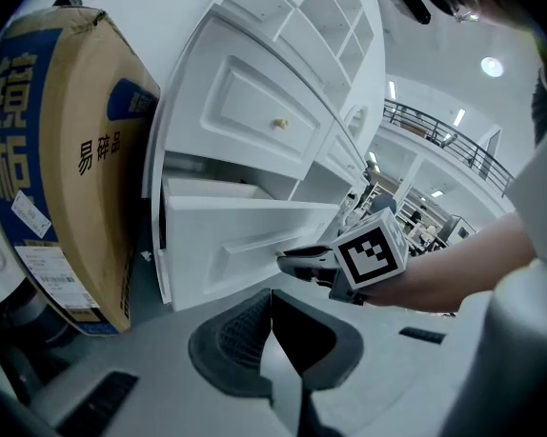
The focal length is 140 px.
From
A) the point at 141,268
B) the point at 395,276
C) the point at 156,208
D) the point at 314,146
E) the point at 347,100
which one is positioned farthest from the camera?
the point at 347,100

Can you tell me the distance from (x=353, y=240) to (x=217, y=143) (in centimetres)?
25.2

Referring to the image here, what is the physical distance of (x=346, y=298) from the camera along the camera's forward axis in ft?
0.53

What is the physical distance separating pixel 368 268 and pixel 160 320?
612mm

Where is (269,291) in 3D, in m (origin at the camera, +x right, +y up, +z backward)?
(-0.003, -0.054, -0.098)

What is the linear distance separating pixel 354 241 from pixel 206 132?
10.35 inches

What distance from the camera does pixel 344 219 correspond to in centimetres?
242.4

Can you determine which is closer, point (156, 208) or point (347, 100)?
point (156, 208)

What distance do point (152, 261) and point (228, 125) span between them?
0.64 m

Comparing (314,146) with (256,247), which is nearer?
(256,247)

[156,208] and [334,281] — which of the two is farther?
[156,208]

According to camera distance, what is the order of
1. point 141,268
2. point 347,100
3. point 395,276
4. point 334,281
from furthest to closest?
point 347,100
point 141,268
point 334,281
point 395,276

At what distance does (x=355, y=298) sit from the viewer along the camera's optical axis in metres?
0.17

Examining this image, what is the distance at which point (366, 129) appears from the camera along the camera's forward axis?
5.733 feet

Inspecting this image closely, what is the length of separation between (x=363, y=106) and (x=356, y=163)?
1.50 meters

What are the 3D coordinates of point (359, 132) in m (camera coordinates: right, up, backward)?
(1.231, 1.221, -1.711)

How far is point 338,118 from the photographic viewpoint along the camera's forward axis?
0.37 m

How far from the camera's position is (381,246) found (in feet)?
0.43

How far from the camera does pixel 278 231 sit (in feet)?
0.77

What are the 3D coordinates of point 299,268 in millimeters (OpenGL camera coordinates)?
(42, -78, -218)

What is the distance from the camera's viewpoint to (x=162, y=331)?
1.066 feet

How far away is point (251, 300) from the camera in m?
0.09

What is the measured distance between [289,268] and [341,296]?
9.7 centimetres
